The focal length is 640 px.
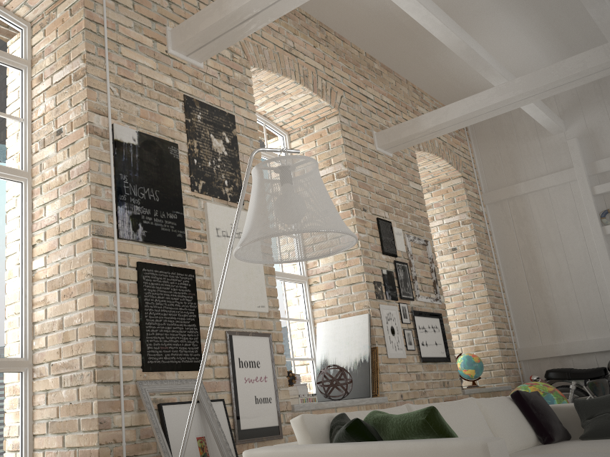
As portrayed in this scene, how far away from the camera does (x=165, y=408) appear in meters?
3.78

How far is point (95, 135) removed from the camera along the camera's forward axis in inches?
153

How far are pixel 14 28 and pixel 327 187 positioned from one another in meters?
3.43

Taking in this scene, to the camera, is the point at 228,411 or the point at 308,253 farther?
the point at 228,411

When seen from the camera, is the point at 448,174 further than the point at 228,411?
Yes

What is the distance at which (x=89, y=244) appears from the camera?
12.1 feet

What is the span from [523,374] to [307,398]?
504 cm

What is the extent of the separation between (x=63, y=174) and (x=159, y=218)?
68cm

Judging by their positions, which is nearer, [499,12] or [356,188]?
[356,188]

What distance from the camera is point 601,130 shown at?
9089 millimetres

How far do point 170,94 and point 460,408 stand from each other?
9.46 feet

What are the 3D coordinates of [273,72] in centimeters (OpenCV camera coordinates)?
(-30, -144, 589)

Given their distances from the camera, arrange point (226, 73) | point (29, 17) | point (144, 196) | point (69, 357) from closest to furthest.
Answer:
point (69, 357)
point (144, 196)
point (29, 17)
point (226, 73)

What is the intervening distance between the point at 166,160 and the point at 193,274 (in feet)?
2.67

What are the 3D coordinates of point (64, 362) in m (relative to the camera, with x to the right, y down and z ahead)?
(-1.42, 0.80, 3.65)

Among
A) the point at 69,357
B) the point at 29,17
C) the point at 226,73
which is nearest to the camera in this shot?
the point at 69,357

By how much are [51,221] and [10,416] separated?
1.23 m

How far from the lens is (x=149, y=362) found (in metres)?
3.78

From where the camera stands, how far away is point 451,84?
8939 mm

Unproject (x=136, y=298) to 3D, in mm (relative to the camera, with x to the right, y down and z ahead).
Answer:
(-1036, 434, 3843)

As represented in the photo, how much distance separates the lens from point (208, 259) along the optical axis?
4.49m

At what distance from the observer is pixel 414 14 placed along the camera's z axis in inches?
233

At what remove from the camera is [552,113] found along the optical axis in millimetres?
8942
